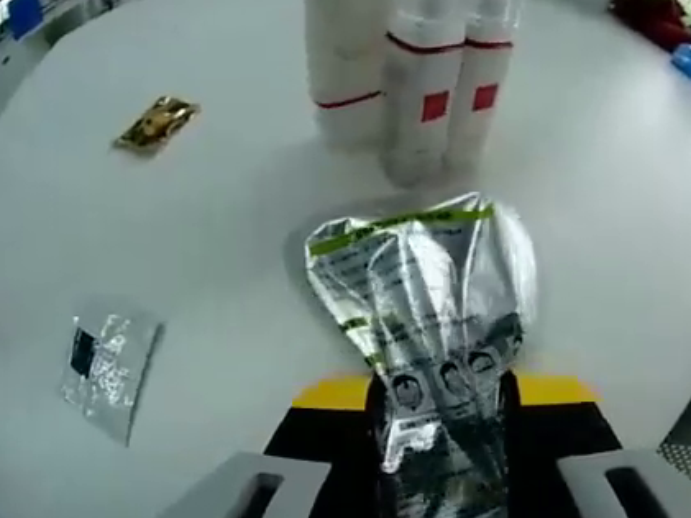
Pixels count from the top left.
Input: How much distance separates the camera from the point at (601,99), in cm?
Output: Approx. 24.7 cm
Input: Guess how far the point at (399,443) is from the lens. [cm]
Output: Approx. 10.2 cm
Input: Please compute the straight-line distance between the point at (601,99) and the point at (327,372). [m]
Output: Approx. 0.345 m
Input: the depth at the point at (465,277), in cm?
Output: Approx. 12.6 cm
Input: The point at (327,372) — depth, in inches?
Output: Approx. 5.3 in
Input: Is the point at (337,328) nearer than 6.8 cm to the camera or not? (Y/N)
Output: N
